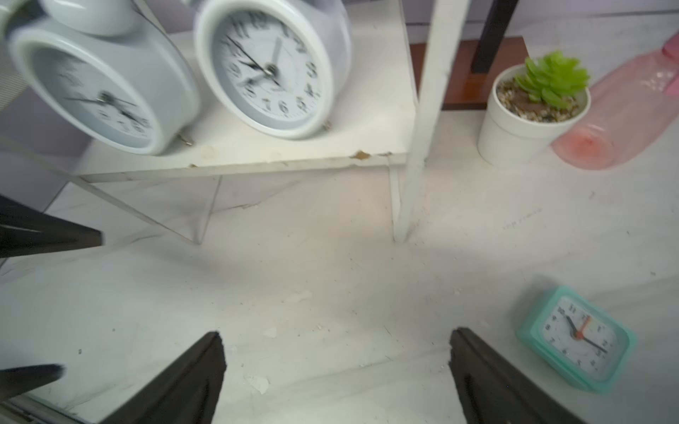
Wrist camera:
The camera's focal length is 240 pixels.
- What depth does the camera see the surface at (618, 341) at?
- 20.7 cm
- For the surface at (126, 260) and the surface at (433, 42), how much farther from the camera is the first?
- 25.9 cm
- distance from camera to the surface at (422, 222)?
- 31.0 cm
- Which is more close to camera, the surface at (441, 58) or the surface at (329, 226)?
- the surface at (441, 58)
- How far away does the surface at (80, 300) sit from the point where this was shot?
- 33.6 cm
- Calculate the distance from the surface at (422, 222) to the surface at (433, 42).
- 24.1 cm
